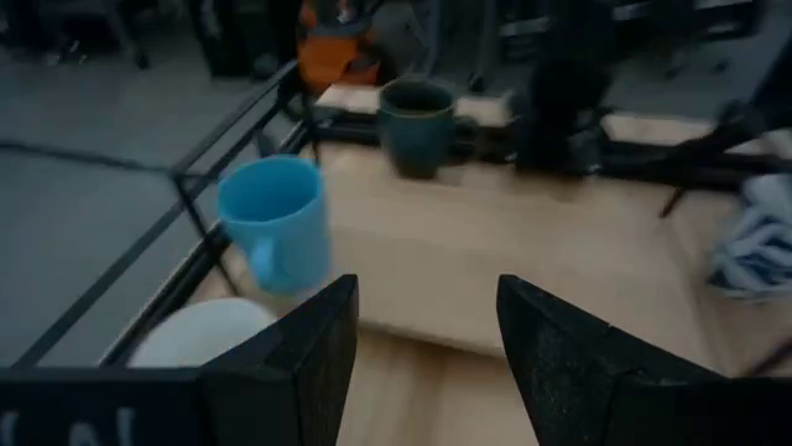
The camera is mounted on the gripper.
> What is the separation between the fingertips and the light blue mug at (270, 197) in m? Return JSON.
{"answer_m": 0.278}
> how far from the teal mug at (422, 159) are the gripper tips right now
Give it in m. Return JSON.
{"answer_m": 0.409}
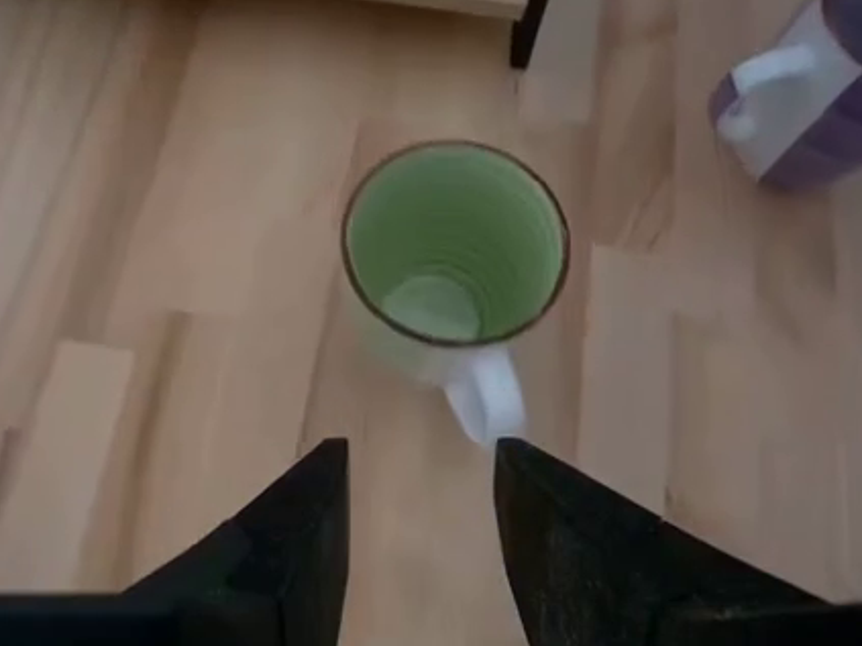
> What is the separation between the fingertips and the white handle at (785, 64) in m? Return JSON.
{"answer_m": 0.313}
> how far from the green mug at (455, 239) are the gripper tips right now
Give it in m. Return JSON.
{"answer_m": 0.210}
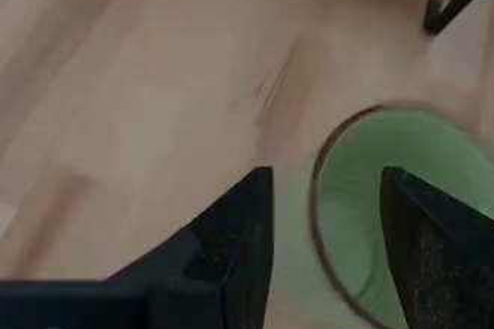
> What is the separation between the fingertips and the green mug at (333, 274) in m? Return JSON.
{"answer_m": 0.058}
